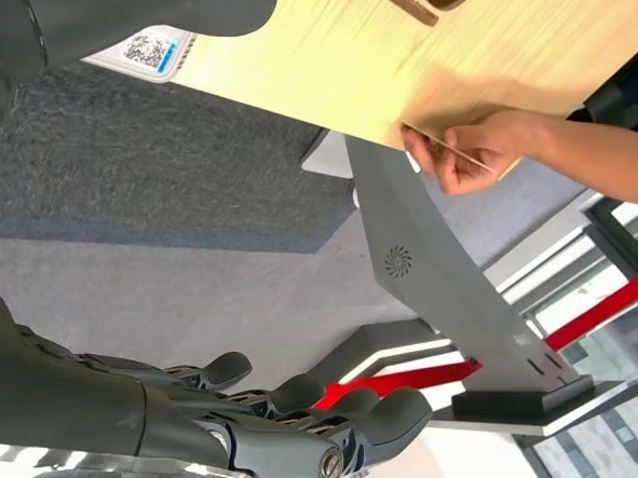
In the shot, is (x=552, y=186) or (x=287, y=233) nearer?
(x=287, y=233)

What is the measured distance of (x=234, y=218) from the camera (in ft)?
5.79

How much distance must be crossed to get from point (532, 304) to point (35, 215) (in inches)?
121.55

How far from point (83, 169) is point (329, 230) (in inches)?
43.25

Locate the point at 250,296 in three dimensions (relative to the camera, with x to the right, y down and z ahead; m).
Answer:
(-0.354, 0.296, 2.386)

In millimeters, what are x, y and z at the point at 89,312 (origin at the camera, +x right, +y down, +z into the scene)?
(-992, 317, 1946)

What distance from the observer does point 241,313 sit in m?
2.53

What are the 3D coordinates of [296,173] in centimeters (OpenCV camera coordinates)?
(-8.4, -23.6, 167.5)

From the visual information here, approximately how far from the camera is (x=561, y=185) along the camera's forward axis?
2710 millimetres

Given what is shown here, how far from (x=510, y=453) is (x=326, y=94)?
3.29 metres

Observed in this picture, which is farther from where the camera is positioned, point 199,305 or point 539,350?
point 199,305

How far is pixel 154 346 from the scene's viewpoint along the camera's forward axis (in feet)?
8.14

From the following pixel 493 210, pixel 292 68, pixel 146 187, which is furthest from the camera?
pixel 493 210

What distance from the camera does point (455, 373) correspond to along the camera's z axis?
1132 millimetres

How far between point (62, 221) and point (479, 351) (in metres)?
1.27

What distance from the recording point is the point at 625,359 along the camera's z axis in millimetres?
2955

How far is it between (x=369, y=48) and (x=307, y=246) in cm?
184.6

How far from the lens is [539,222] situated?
3074 mm

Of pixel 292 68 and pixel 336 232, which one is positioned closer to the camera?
pixel 292 68

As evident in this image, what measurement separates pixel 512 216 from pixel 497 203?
0.31 meters

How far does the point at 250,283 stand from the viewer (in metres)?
2.26

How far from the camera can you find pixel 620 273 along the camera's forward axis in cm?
306.1

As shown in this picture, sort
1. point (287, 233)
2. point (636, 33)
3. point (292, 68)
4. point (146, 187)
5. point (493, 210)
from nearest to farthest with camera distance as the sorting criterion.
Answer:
point (292, 68)
point (636, 33)
point (146, 187)
point (287, 233)
point (493, 210)
